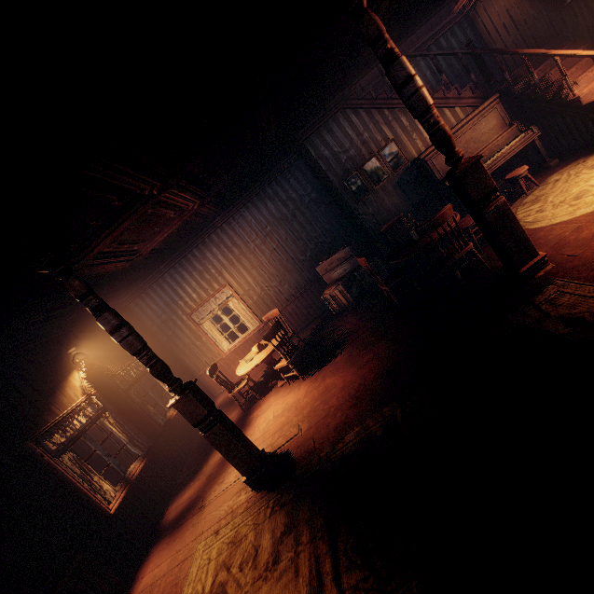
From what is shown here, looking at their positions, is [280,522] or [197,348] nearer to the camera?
[280,522]

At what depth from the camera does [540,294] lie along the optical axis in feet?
11.1

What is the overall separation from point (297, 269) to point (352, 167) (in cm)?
309

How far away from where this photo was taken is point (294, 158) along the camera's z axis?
316 inches

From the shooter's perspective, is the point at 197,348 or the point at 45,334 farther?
the point at 197,348

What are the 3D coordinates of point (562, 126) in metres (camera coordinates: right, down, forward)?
(5.36, -3.45, 6.03)

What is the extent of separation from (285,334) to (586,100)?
6.96 m

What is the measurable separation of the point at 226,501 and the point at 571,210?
6538mm

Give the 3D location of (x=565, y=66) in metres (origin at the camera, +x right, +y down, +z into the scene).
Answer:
(5.40, -4.64, 6.00)

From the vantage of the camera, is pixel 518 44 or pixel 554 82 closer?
pixel 554 82

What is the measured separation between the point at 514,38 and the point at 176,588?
12005mm

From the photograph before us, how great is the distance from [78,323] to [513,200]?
31.3ft

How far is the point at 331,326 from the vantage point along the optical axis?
287 inches

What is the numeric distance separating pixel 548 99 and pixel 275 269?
6.92 metres

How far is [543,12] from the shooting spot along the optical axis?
6.19m

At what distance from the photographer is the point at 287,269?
28.3 ft

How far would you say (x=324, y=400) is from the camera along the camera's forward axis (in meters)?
4.71

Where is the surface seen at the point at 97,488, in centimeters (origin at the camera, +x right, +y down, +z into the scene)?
(-311, 297, 465)

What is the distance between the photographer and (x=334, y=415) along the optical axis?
421cm

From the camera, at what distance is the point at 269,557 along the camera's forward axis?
295 cm

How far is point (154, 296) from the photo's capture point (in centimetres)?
862

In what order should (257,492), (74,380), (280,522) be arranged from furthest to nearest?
(74,380) → (257,492) → (280,522)

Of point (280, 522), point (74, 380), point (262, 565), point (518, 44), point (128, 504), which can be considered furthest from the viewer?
point (518, 44)
